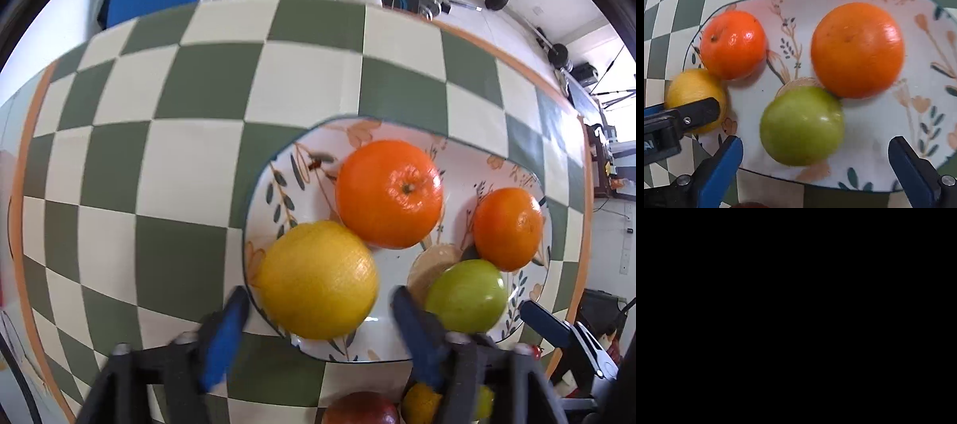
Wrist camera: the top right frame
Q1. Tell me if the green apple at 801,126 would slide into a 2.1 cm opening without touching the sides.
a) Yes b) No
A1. b

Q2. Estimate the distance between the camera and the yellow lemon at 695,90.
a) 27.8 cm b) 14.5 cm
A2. b

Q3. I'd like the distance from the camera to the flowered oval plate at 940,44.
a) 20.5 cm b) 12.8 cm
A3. b

